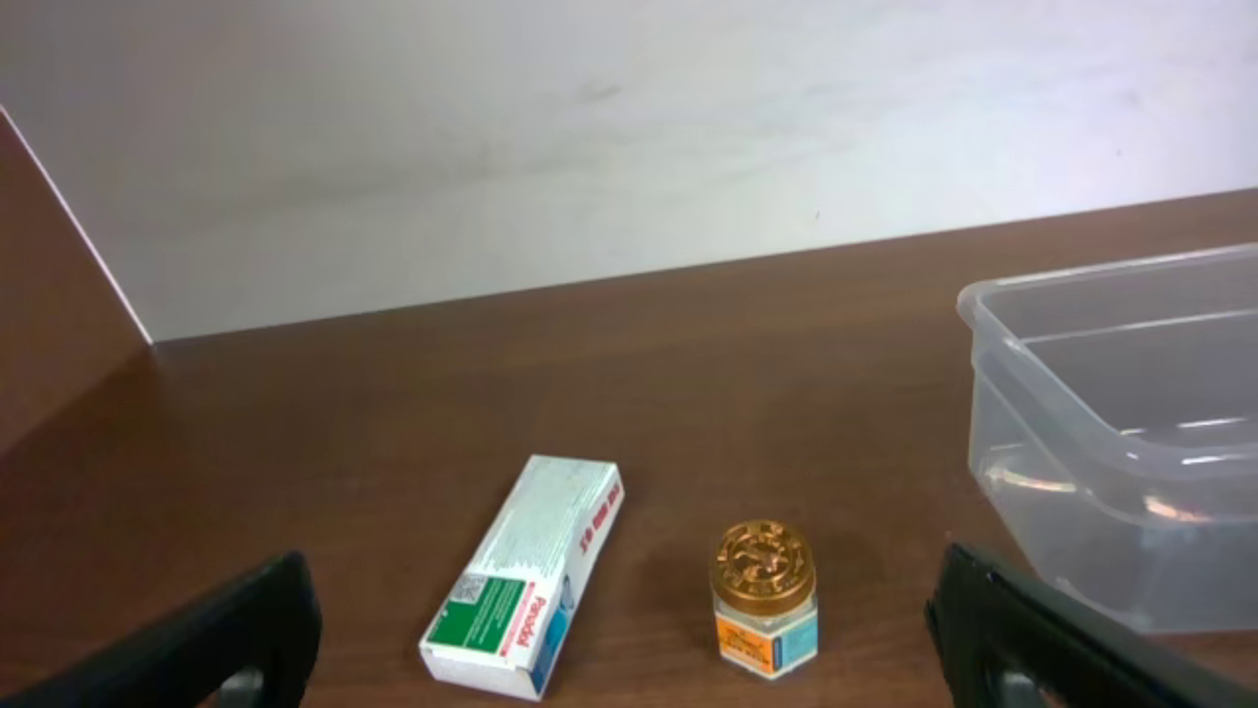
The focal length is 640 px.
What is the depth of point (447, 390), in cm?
48.8
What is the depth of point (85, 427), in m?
0.535
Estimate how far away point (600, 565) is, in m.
0.316
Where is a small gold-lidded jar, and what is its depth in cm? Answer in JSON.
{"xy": [765, 589], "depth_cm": 23.1}
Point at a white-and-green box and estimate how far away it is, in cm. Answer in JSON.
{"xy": [525, 602], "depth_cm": 26.4}
